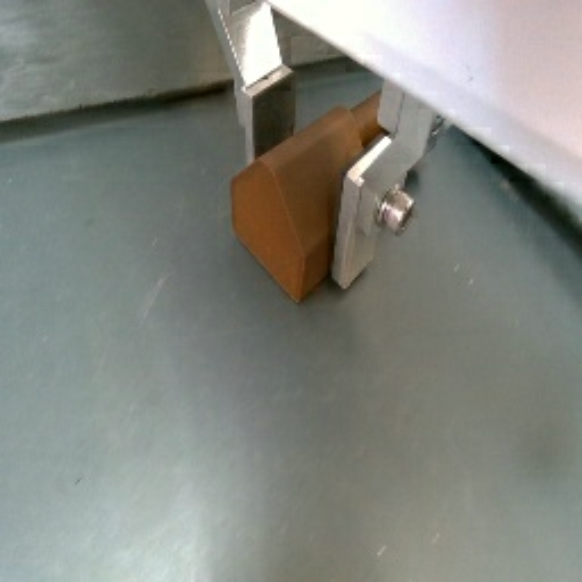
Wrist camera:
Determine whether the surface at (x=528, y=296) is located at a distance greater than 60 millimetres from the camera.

yes

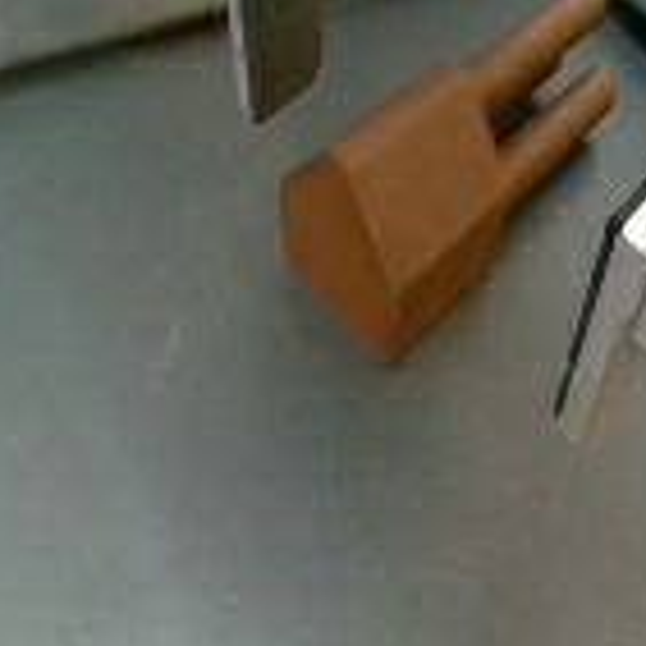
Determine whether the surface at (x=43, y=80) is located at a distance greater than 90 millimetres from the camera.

yes

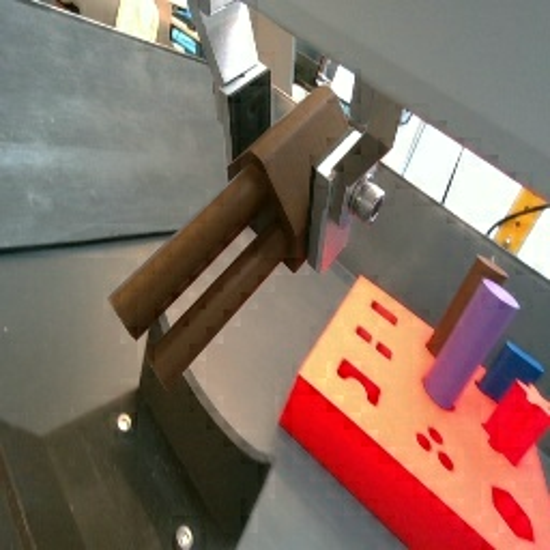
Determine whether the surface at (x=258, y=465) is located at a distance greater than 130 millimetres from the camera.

yes

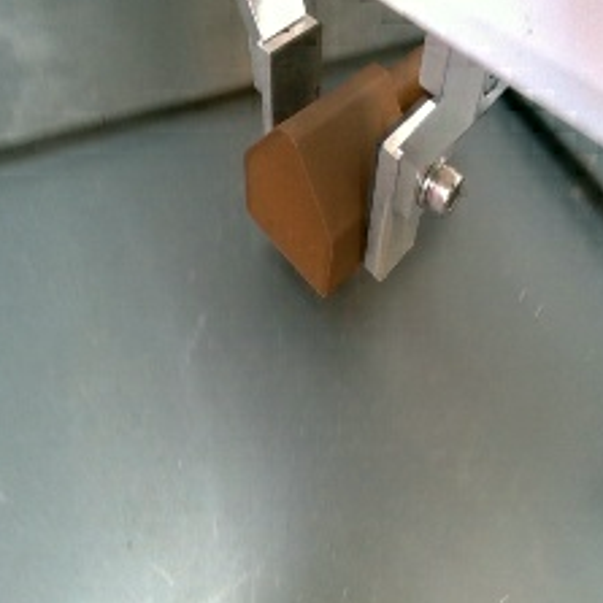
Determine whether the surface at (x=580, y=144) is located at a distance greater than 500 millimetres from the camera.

no

